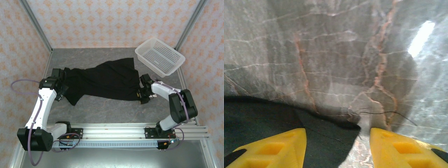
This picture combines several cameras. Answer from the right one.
1. How far away from the fingertips is the t-shirt at (325, 140)? (in m)
0.014
